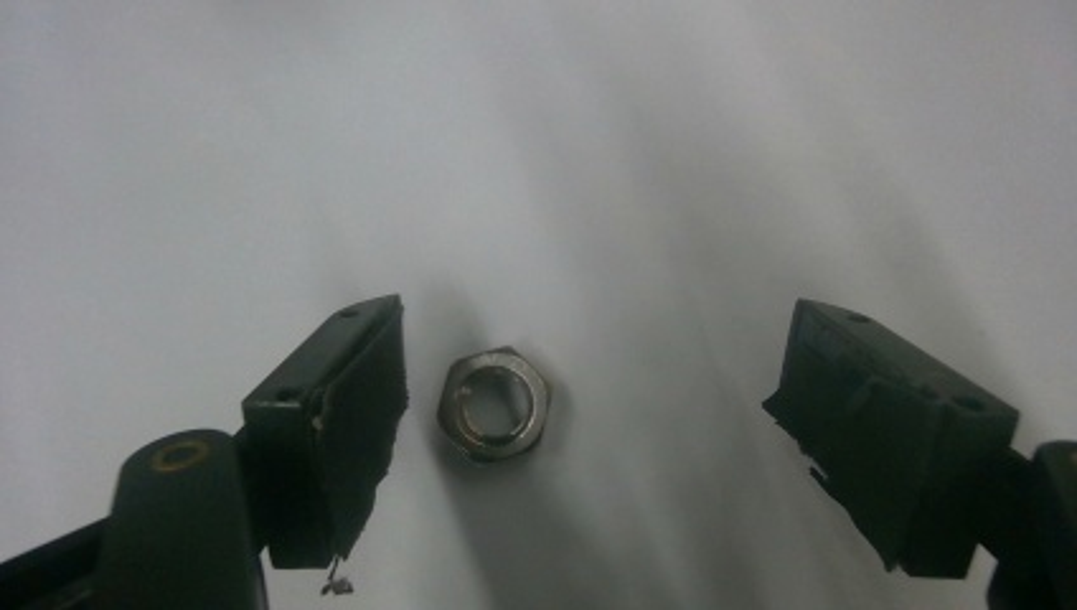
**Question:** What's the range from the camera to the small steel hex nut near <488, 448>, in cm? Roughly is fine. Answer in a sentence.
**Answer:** From the lens, the small steel hex nut near <488, 448> is about 11 cm away.

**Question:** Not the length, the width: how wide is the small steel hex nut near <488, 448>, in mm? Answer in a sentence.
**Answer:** The true width of the small steel hex nut near <488, 448> is 22 mm.

